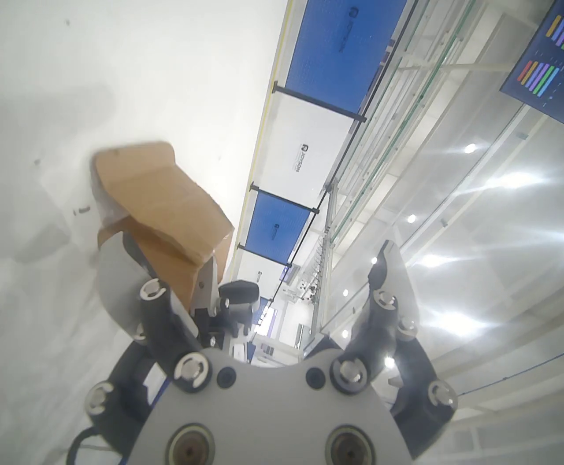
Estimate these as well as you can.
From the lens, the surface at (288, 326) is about 21 ft away.
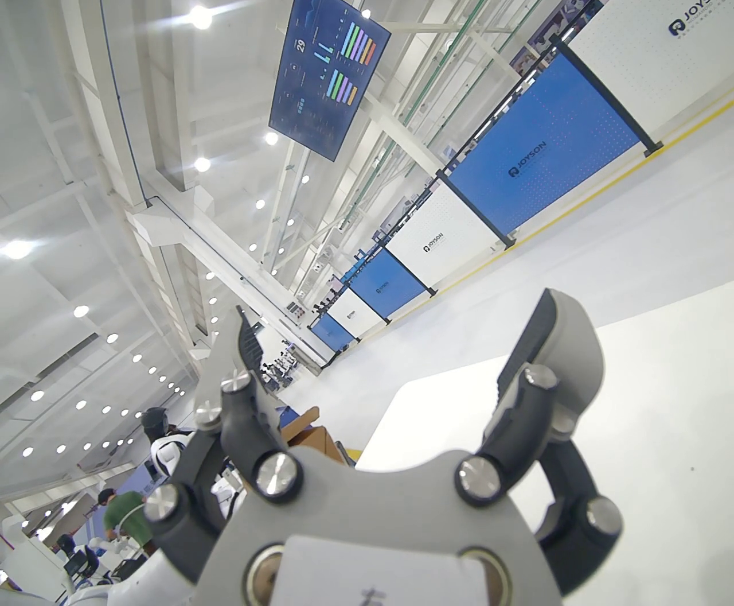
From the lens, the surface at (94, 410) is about 16 ft away.
